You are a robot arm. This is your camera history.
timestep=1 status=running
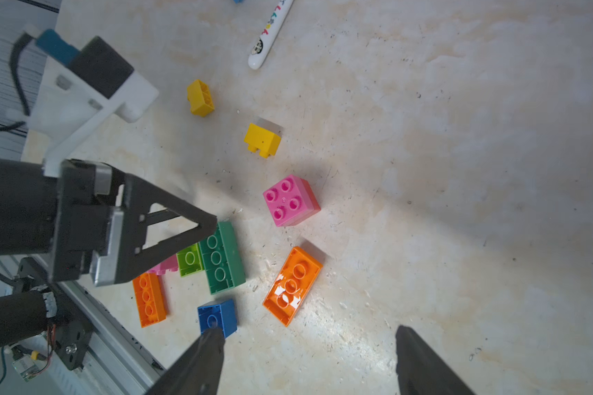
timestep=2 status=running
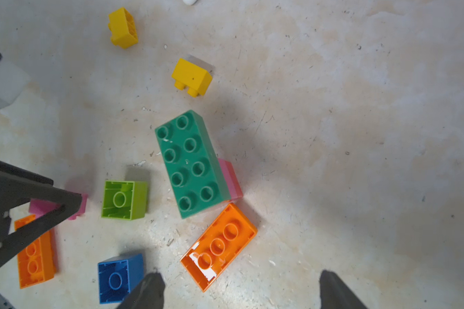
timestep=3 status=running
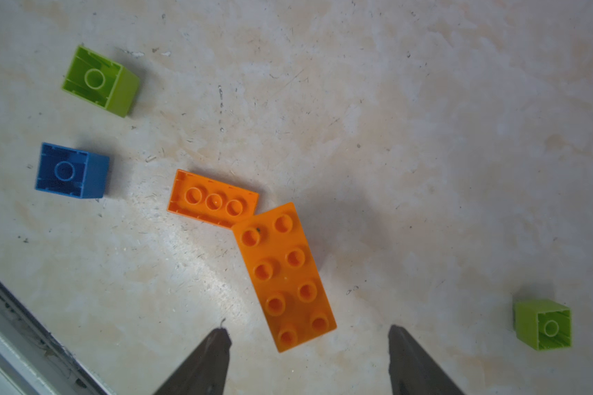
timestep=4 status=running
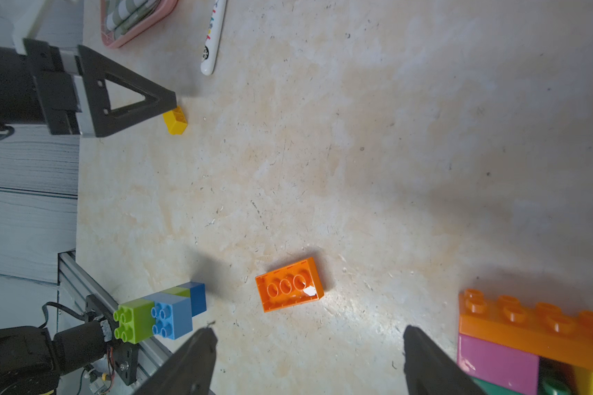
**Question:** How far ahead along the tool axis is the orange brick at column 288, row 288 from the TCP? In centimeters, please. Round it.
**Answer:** 9 cm.

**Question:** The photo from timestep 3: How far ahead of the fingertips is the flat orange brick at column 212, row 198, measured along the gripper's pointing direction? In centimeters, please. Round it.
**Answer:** 10 cm.

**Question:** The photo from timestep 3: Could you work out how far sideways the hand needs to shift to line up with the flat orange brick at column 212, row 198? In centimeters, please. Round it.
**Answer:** Left: 8 cm.

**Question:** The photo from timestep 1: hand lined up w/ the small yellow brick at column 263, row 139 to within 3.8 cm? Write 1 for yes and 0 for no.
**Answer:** 0

